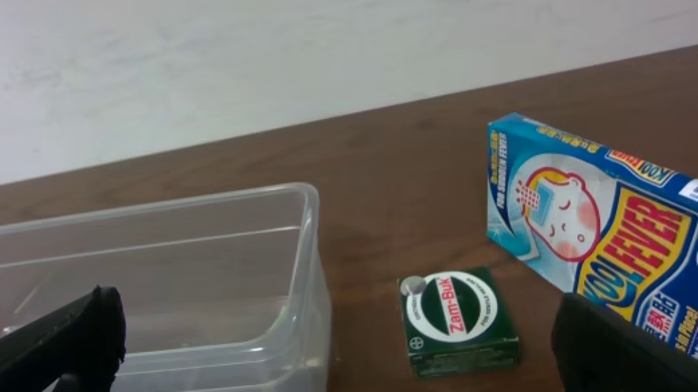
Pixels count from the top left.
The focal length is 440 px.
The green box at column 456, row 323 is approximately 0.061 meters in width.
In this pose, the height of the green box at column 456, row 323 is 0.028 meters.
